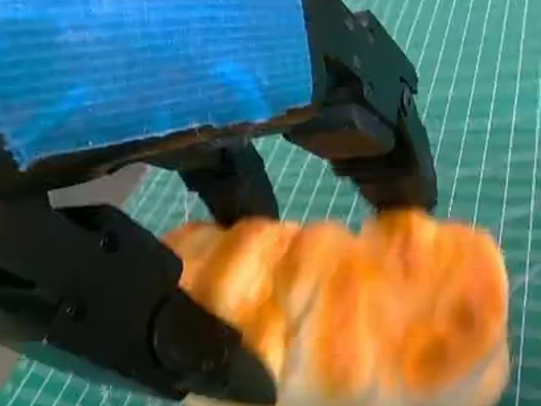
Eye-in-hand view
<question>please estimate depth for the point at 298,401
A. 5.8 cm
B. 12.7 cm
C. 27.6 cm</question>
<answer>B</answer>
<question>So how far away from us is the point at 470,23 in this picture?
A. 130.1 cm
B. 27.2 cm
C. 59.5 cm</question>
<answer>B</answer>
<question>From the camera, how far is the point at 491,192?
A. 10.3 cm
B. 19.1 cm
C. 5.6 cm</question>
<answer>B</answer>
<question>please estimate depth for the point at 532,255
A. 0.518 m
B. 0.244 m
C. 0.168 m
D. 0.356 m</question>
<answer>C</answer>
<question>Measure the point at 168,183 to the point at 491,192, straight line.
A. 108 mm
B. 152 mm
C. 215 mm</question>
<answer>B</answer>
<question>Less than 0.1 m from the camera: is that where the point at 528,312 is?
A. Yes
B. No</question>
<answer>B</answer>
